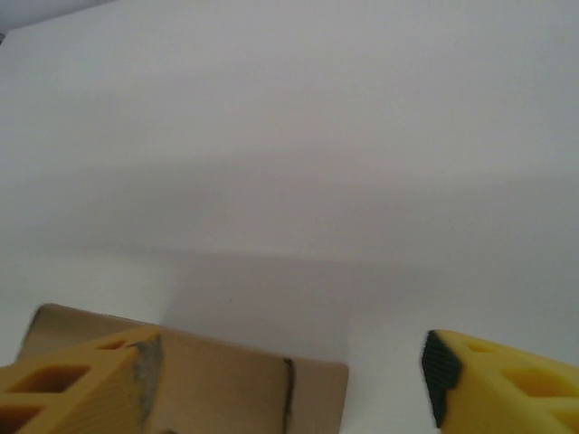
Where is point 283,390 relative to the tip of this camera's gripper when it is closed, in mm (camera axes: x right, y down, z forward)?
(-4, 33, 45)

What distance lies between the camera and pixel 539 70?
0.27m

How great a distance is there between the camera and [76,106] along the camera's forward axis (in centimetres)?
46.1

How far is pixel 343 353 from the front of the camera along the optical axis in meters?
0.23

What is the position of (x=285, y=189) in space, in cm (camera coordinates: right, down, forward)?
(-0.5, -2.3, 29.6)

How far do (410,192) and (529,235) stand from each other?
0.262 ft

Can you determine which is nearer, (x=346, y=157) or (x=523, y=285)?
(x=523, y=285)

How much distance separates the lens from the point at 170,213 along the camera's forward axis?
327mm

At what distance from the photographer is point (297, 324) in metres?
0.25

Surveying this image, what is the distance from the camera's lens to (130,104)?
422mm

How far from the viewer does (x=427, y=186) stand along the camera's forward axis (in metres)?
0.26

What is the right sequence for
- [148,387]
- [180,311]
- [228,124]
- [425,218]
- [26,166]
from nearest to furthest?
[148,387] < [425,218] < [180,311] < [228,124] < [26,166]

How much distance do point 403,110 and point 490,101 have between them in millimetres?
65

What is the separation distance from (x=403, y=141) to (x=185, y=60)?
0.949 feet

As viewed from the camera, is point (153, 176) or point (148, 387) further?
point (153, 176)

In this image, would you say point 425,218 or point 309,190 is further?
point 309,190

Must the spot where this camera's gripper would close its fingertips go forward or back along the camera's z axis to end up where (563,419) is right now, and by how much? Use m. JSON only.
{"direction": "back", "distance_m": 0.036}

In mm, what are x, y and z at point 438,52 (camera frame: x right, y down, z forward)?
(128, -142, 305)

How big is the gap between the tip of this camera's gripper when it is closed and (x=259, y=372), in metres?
0.06

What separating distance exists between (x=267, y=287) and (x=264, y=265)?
0.72 inches

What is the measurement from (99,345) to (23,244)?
1.268 feet

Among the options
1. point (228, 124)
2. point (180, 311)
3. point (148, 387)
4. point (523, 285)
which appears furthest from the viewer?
point (228, 124)

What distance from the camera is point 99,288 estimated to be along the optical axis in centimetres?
31.7

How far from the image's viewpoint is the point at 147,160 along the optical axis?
0.37 metres

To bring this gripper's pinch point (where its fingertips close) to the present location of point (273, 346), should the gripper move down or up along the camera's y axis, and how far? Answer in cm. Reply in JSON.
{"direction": "down", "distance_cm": 5.5}

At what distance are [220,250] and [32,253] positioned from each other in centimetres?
22.7

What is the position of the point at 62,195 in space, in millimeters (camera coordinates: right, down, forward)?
(-255, -23, 391)
